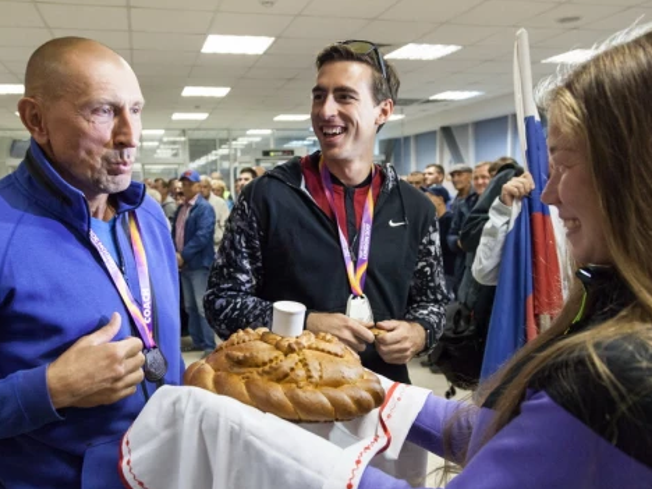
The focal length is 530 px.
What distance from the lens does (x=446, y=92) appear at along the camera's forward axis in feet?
37.4

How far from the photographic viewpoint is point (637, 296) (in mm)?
701

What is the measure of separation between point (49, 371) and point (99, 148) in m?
0.45

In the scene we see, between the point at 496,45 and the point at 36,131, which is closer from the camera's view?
the point at 36,131

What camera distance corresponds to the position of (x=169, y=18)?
582cm

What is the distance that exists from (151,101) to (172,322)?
10271 mm

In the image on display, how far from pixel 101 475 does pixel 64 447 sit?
89 mm

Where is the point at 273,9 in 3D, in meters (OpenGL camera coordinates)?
(-0.56, 2.50, -5.73)

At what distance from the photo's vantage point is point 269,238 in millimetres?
1563

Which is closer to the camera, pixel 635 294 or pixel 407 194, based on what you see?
pixel 635 294

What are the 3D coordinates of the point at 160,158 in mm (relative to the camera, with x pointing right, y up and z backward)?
(-4841, 2531, -15407)

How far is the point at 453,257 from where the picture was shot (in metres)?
5.20

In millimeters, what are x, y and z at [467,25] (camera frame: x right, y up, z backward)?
(1709, 2662, -6742)

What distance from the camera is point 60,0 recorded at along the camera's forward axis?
5111 millimetres

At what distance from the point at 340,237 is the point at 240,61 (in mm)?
6939

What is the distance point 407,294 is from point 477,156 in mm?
13281

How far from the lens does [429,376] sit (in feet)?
15.7

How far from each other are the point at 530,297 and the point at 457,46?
6.47 m

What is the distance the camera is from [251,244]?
158 cm

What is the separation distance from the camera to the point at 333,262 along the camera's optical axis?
157cm

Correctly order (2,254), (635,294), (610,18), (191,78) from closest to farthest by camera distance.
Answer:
(635,294) → (2,254) → (610,18) → (191,78)

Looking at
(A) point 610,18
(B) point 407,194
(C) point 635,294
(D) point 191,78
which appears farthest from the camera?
(D) point 191,78

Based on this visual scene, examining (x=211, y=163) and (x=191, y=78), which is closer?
(x=191, y=78)
